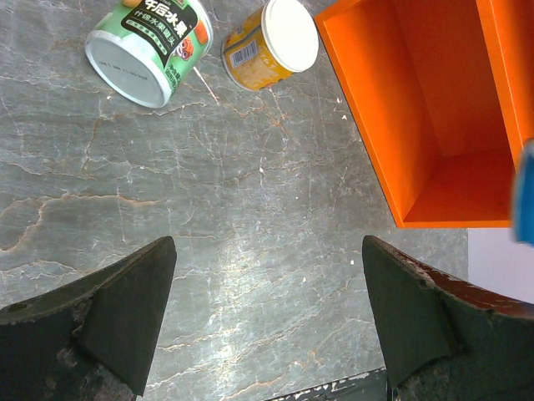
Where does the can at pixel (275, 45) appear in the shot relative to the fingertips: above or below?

In the shot, the can at pixel (275, 45) is above the fingertips.

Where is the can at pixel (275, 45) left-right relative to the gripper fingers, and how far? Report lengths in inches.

0.3 in right or so.

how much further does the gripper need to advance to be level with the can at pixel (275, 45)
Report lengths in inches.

That'd be 7.9 in.

